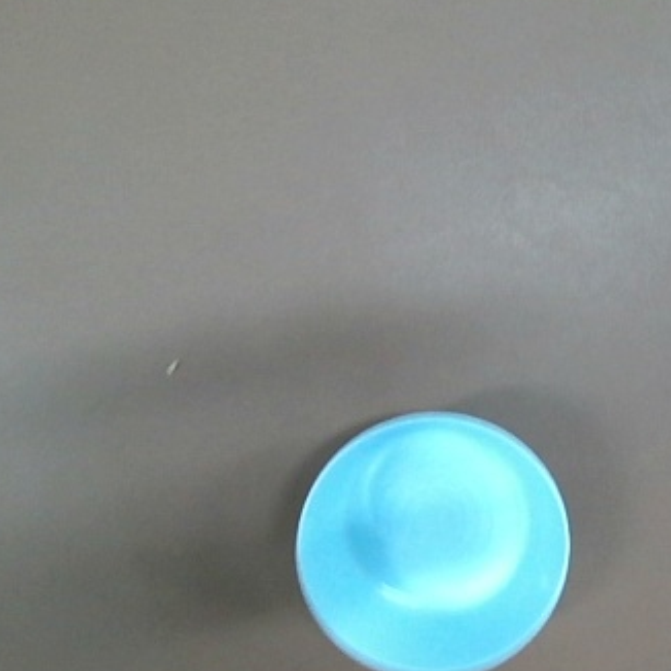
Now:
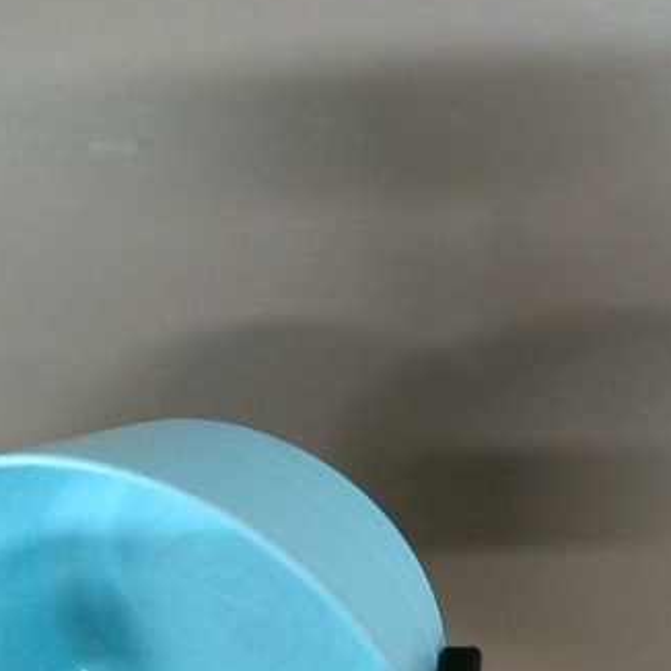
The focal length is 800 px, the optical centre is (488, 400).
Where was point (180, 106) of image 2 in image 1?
[208, 340]
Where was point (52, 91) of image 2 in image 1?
[128, 345]
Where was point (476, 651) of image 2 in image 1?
on the gripper
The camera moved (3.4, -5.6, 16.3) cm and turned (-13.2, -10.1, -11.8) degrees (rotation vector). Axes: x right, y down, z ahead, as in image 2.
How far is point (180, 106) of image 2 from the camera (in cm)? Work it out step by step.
Match in image 1: (208, 340)
Lens distortion: small
Corrected for the turn = (208, 340) rotated by (13.2, 10.1, 11.8) degrees = (385, 112)
Shift in x = 385 - 180 = 205 px
Pixels from centre = 385 - 488 = -103 px
Depth = (focal length · move right - pixels from centre · move ahead) / shift = (800 · 3.4 - (-103) · 16.3) / 205 = (2720 - (-1678.9)) / 205 = 4398.9 / 205 = 21.5 cm
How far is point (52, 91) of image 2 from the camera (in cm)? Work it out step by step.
Match in image 1: (128, 345)
Lens distortion: small
Corrected for the turn = (128, 345) rotated by (13.2, 10.1, 11.8) degrees = (309, 104)
Shift in x = 309 - 52 = 257 px
Pixels from centre = 309 - 488 = -179 px
Depth = (focal length · move right - pixels from centre · move ahead) / shift = (800 · 3.4 - (-179) · 16.3) / 257 = (2720 - (-2917.7)) / 257 = 5637.7 / 257 = 21.9 cm
